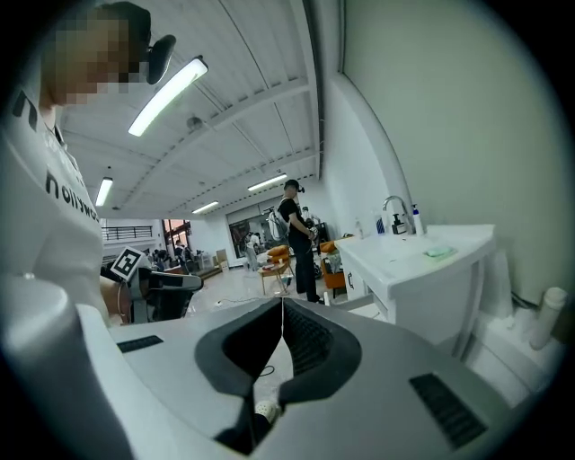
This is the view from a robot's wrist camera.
1. Given the drawer near <355, 306> and point <303, 121>, return the one farther from the camera.
point <303, 121>
2. Report the point-to-point distance between point <174, 165> and the drawer near <355, 306>.
about 11.7 feet
3. Point <181, 121> closer than point <211, 163>? (yes/no)
yes
